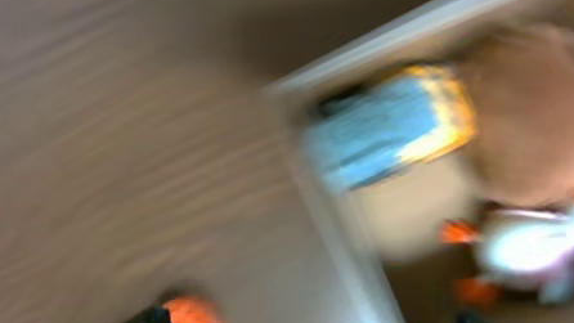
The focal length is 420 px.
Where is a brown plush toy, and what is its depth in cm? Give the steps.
Pixel: (543, 147)
Endpoints: (506, 32), (567, 197)
Span in the image = sqrt((567 - 506)**2 + (197 - 32)**2) = 176 px
True span ~ 10.1 cm
Depth = focal length * true span / span in the image = 420 * 10.1 / 176 = 24.1 cm
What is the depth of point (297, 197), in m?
0.320
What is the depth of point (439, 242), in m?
0.307
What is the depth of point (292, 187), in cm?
32.0
